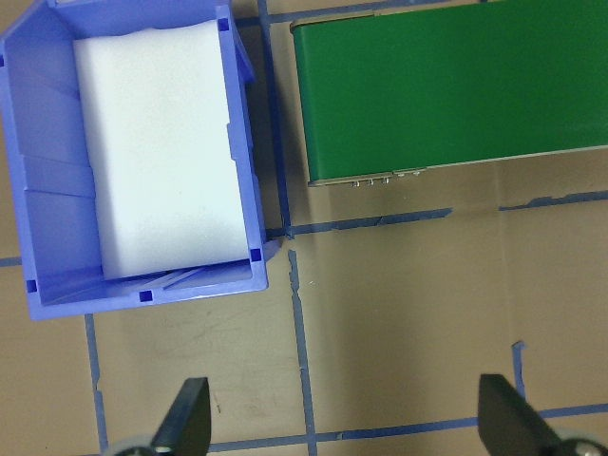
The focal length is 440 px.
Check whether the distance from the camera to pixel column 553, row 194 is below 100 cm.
yes

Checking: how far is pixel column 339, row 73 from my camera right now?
Roughly 41.9 cm from the viewpoint.

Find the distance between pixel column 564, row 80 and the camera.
The camera is 41.3 cm from pixel column 564, row 80.

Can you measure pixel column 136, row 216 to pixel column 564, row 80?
About 44.8 cm, straight-line.

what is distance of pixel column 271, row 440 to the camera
Approximately 50.2 cm.

